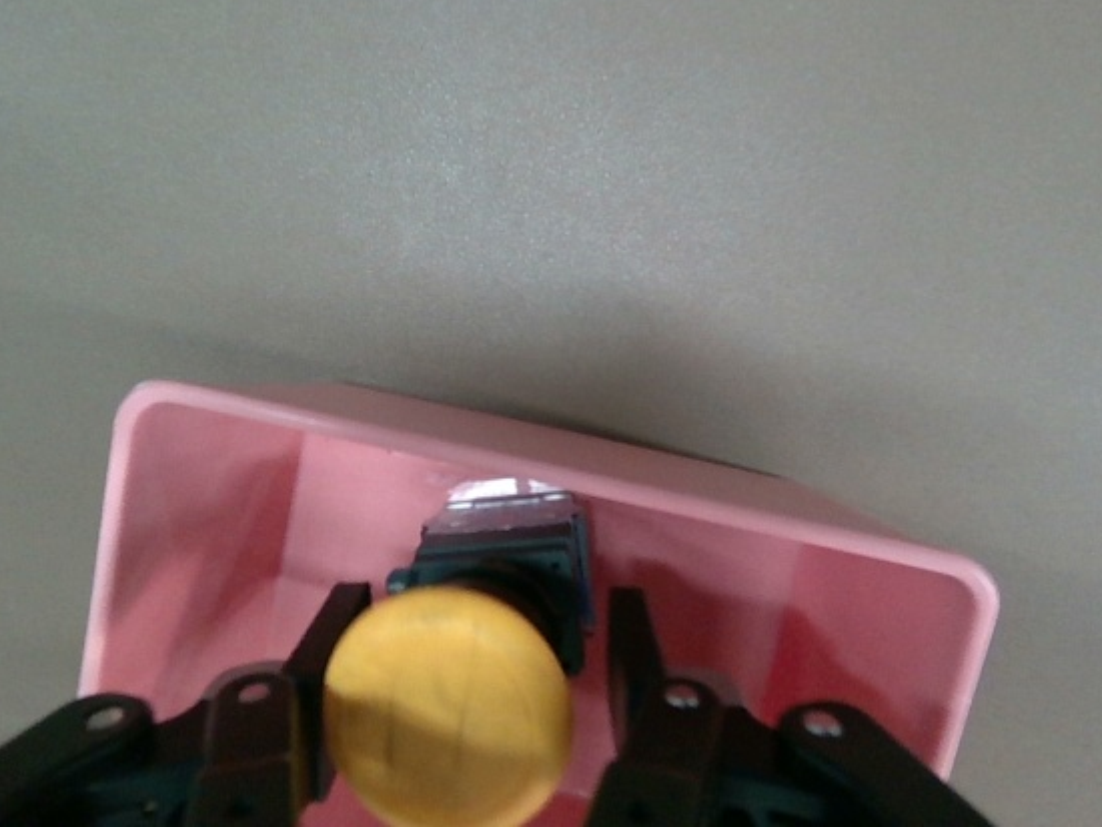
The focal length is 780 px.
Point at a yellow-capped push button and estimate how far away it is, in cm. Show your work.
Location: (447, 701)
Opposite edges: (323, 705), (572, 705)
Size in pixels = 572 − 323 = 249 px
Physical size ≈ 3.7 cm
Depth = focal length × physical size / size in pixels = 780 × 3.7 / 249 = 11.6 cm
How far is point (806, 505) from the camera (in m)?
0.152
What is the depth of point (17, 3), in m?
0.191
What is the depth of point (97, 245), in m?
0.196
